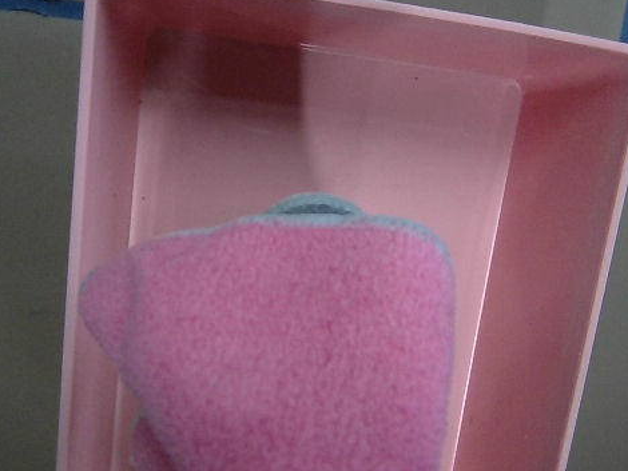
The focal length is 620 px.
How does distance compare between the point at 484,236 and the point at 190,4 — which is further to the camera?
the point at 484,236

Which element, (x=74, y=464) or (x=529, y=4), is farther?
(x=529, y=4)

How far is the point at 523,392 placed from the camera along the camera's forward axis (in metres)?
0.35

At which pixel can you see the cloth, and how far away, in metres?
[299,375], 0.107 metres

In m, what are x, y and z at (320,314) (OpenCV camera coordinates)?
(0.001, 0.014, 0.111)

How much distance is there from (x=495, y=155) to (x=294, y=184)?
0.12m

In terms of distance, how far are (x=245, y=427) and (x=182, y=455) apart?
1.3 centimetres

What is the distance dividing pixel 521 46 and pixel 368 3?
0.268ft

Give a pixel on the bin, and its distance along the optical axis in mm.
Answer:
[567,307], 314 mm

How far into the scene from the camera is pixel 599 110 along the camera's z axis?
0.991 ft

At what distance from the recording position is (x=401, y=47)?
0.33m

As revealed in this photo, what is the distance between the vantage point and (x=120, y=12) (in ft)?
0.90

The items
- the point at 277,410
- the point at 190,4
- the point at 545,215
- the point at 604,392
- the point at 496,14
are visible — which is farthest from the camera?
the point at 604,392

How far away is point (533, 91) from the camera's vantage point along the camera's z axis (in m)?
0.36

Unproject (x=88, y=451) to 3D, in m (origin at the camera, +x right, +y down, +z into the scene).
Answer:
(-0.114, 0.110, 0.316)

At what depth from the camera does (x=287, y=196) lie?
0.37m

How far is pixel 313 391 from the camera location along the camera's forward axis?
0.349ft

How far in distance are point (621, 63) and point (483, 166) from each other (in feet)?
0.36

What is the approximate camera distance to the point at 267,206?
1.202 feet
